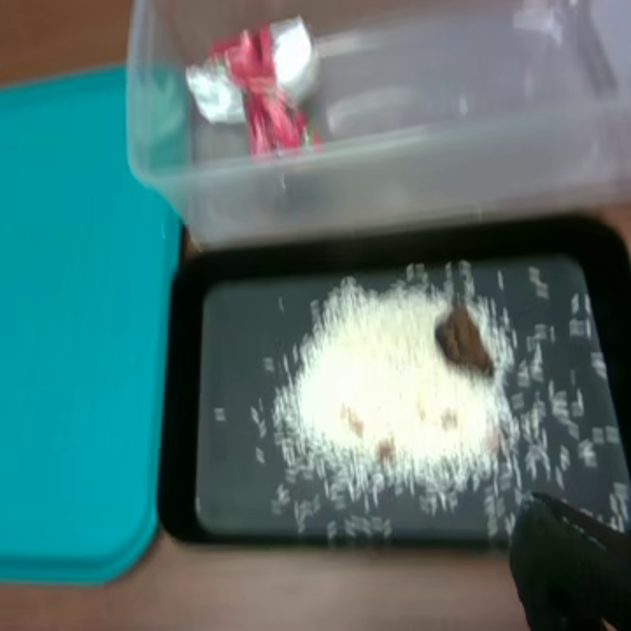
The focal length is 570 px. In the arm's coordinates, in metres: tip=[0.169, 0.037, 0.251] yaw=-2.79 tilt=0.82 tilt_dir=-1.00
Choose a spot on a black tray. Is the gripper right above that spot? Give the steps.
Black tray: pixel (582, 239)
Spot straight below the gripper: (340, 531)
Offset right in the image ≈ 0.155 m
Offset up in the image ≈ 0.165 m
Image right, in the arm's axes = (cos(yaw), sin(yaw)) = (cos(-2.79), sin(-2.79)) = (-0.939, -0.344)
Image up, in the arm's axes = (-sin(yaw), cos(yaw)) = (0.344, -0.939)
Move = offset right × image right + offset up × image up = 0.155 × (-0.939, -0.344) + 0.165 × (0.344, -0.939) = (-0.089, -0.208) m
New position = tip + move = (0.169, 0.037) + (-0.089, -0.208) = (0.080, -0.171) m
Distance to move = √((-0.089)² + (-0.208)²) = 0.226 m
Lined up (within 0.02 m)? 0.226 ≥ 0.02, so no
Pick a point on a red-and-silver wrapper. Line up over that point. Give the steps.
Red-and-silver wrapper: pixel (251, 85)
Spot straight below the gripper: (340, 531)
Offset right in the image ≈ -0.042 m
Offset up in the image ≈ 0.299 m
Image right, in the arm's axes = (cos(yaw), sin(yaw)) = (cos(-2.79), sin(-2.79)) = (-0.939, -0.344)
Image up, in the arm's axes = (-sin(yaw), cos(yaw)) = (0.344, -0.939)
Move = offset right × image right + offset up × image up = -0.042 × (-0.939, -0.344) + 0.299 × (0.344, -0.939) = (0.142, -0.266) m
New position = tip + move = (0.169, 0.037) + (0.142, -0.266) = (0.311, -0.229) m
Distance to move = √(0.142² + (-0.266)²) = 0.302 m
Lined up before the move (within 0.02 m)? 0.302 ≥ 0.02, so no
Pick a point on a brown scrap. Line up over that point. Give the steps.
Brown scrap: pixel (458, 332)
Spot straight below the gripper: (340, 531)
Offset right in the image ≈ 0.080 m
Offset up in the image ≈ 0.117 m
Image right, in the arm's axes = (cos(yaw), sin(yaw)) = (cos(-2.79), sin(-2.79)) = (-0.939, -0.344)
Image up, in the arm's axes = (-sin(yaw), cos(yaw)) = (0.344, -0.939)
Move = offset right × image right + offset up × image up = 0.080 × (-0.939, -0.344) + 0.117 × (0.344, -0.939) = (-0.035, -0.137) m
New position = tip + move = (0.169, 0.037) + (-0.035, -0.137) = (0.134, -0.100) m
Distance to move = √((-0.035)² + (-0.137)²) = 0.141 m
Lined up before the move (within 0.02 m)? 0.141 ≥ 0.02, so no
